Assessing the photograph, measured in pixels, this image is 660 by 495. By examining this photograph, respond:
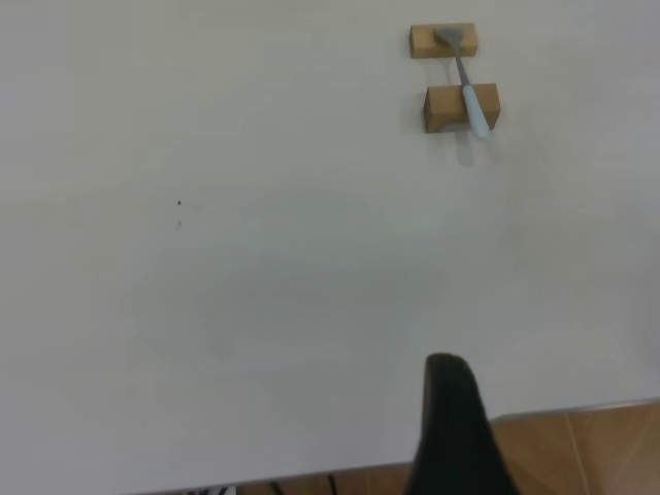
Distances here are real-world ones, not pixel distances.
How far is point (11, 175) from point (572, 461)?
1136 mm

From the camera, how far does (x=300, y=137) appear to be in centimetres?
57.7

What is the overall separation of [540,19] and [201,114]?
0.35 metres

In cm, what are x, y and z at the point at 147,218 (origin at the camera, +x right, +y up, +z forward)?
(-16.1, 3.2, 54.1)

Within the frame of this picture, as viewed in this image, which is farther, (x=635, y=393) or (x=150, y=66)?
(x=150, y=66)

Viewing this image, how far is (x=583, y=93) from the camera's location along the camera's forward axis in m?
0.59

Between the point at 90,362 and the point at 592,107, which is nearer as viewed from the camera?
the point at 90,362

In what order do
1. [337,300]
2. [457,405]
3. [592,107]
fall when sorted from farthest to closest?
[592,107] → [337,300] → [457,405]

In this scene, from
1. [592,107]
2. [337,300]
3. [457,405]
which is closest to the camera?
[457,405]

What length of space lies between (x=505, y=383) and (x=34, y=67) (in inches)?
20.56

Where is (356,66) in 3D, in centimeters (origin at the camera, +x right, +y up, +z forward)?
(1.9, 18.3, 61.4)

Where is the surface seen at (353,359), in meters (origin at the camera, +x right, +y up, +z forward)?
(0.012, -0.080, 0.483)

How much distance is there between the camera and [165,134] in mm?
580

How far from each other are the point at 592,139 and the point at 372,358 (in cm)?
28.6

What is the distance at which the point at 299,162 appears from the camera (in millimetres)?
565

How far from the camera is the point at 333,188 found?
553 millimetres

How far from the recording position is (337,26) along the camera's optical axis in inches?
25.08

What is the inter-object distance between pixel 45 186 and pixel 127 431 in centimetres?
23.4

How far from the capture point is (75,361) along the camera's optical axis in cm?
48.6

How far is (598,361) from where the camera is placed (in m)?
0.48

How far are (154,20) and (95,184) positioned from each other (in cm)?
19.7

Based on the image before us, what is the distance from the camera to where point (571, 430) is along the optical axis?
1290 mm

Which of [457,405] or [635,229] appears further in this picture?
[635,229]
